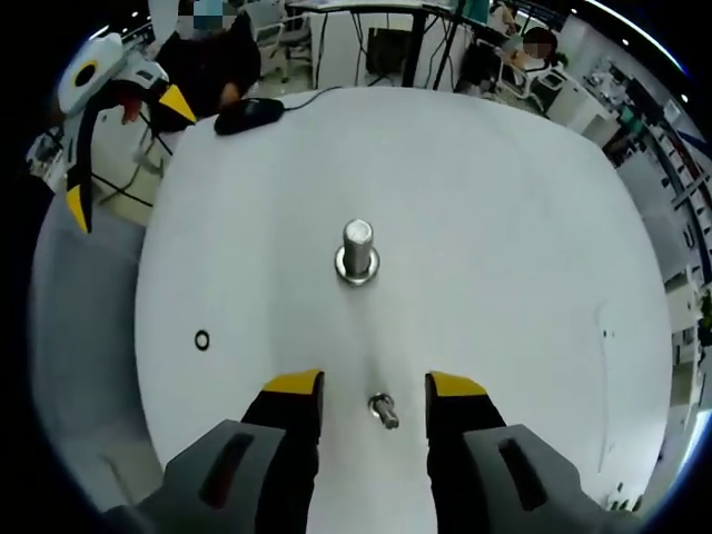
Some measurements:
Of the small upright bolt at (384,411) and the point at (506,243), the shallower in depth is the small upright bolt at (384,411).
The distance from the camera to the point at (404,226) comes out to 21.9 cm.
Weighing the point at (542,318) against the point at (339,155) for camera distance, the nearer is the point at (542,318).
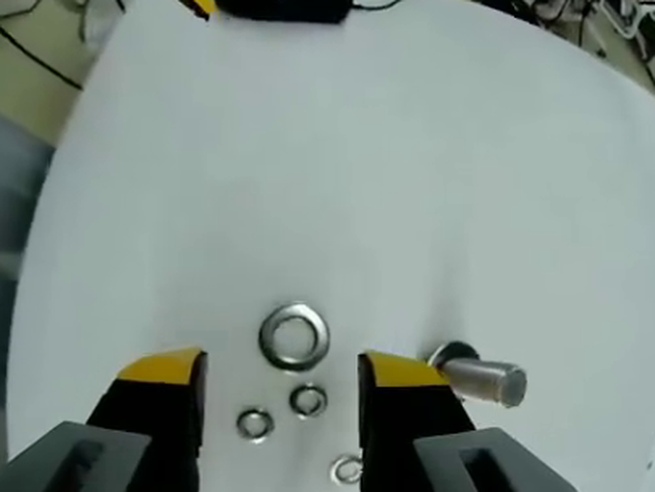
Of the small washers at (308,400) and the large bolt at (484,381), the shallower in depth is the large bolt.
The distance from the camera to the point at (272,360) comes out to 16.6 cm.
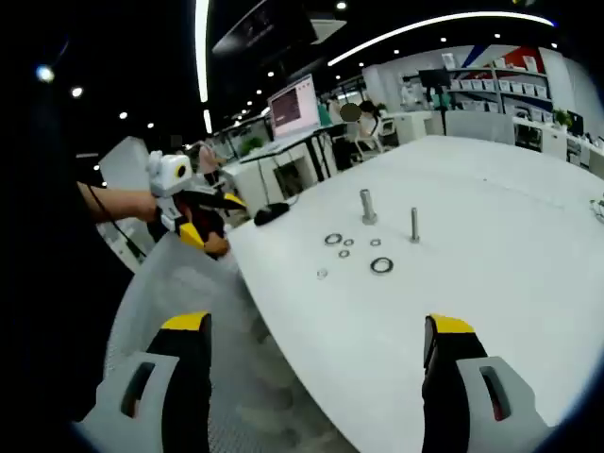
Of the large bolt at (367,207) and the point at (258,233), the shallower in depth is the large bolt at (367,207).
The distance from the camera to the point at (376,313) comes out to 21.5 cm.
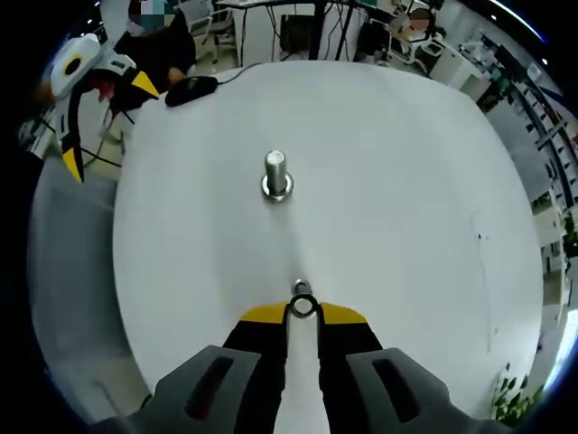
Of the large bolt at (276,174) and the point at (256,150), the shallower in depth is the large bolt at (276,174).
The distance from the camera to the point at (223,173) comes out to 22.4 cm.
